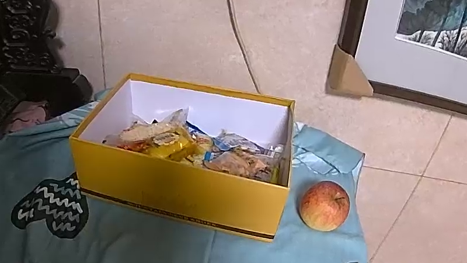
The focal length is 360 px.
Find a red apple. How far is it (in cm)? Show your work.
Pixel: (325, 206)
Edge pixels: (307, 226), (341, 187)
Apparent size = sqrt((341 - 307)**2 + (226 - 187)**2) = 52 px
Real size ~ 8.0 cm
Depth = focal length * real size / apparent size = 360 * 8.0 / 52 = 55.4 cm
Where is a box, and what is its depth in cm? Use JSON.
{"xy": [181, 187], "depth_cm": 50.5}
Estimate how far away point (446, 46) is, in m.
0.533
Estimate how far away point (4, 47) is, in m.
0.652
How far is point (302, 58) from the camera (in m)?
0.656
